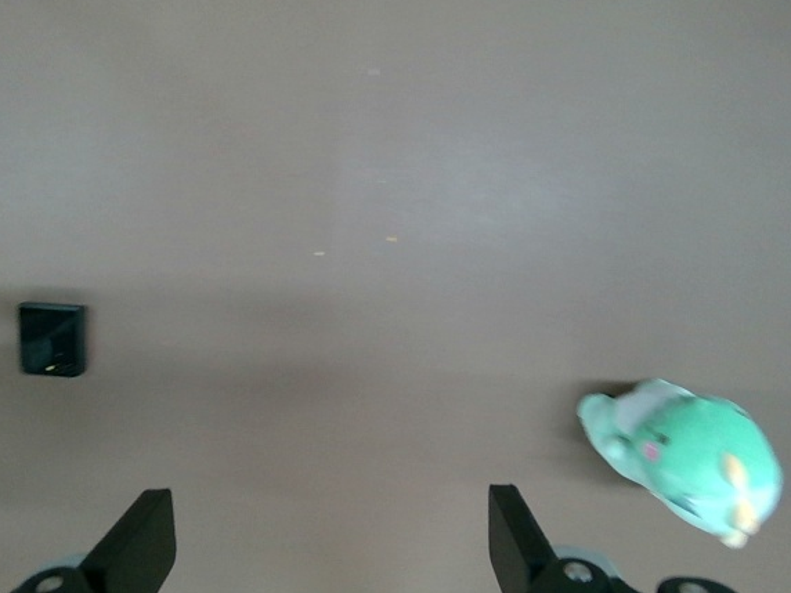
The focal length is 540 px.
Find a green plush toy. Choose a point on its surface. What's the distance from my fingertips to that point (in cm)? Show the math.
Where the fingertips would meet: at (331, 496), depth ≈ 16.4 cm
Green plush toy: at (697, 451), depth ≈ 42.6 cm
Ahead = object depth - fingertip depth = 42.6 - 16.4 = 26.2 cm
Right of the fingertips ≈ 27.7 cm
Down from the fingertips ≈ 6.0 cm
Distance = √(ahead² + right² + down²) = √(26.2² + 27.7² + 6.0²) = 38.6 cm
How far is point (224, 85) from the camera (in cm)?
57.6
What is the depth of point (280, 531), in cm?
63.8
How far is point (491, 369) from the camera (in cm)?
60.1
